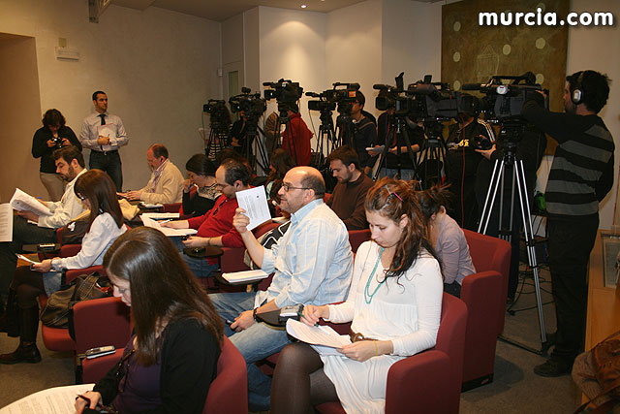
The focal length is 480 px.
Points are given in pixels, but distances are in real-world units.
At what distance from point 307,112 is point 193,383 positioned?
698cm

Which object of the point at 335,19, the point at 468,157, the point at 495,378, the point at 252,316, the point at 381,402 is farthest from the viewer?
the point at 335,19

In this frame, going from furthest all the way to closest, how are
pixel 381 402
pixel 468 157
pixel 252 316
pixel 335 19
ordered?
pixel 335 19
pixel 468 157
pixel 252 316
pixel 381 402

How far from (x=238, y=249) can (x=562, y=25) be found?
4.49 metres

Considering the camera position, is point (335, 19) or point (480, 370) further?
point (335, 19)

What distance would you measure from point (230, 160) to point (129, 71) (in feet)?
16.4

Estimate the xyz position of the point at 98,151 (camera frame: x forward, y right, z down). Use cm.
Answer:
(676, -298, -78)

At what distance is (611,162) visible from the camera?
2.95m

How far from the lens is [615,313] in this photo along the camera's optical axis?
250cm

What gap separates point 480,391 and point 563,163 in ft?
4.57

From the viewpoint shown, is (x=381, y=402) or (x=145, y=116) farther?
(x=145, y=116)

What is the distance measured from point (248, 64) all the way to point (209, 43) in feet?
4.05

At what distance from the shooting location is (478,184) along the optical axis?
402 cm

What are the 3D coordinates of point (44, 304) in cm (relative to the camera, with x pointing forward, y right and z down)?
(292, -162, 59)

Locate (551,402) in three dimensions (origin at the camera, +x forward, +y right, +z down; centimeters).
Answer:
(255, 128, 104)

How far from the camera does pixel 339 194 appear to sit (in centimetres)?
414

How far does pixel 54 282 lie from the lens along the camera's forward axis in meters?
2.88

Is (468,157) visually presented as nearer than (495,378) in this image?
No

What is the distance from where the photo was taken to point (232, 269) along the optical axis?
3328 millimetres

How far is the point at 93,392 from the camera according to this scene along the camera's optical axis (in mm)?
1514

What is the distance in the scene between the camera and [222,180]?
3.43 metres

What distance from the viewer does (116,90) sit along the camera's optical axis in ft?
24.4

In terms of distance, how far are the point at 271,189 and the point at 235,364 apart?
293 cm
